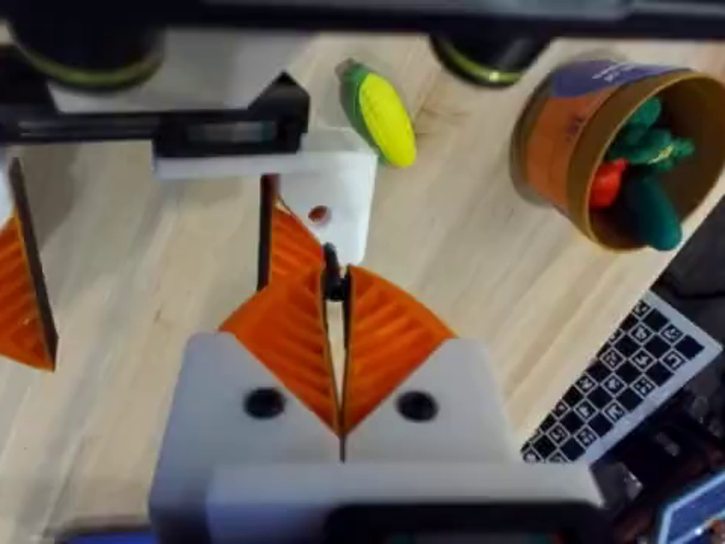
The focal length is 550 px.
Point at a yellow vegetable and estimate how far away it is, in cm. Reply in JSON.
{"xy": [376, 112], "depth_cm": 38.0}
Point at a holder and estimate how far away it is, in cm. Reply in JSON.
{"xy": [567, 151], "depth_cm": 40.6}
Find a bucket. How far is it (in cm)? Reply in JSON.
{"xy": [547, 129], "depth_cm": 42.9}
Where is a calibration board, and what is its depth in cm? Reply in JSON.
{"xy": [623, 377], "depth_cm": 155.1}
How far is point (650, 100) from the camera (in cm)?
39.7
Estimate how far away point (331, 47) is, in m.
0.374
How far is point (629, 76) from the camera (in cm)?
39.7
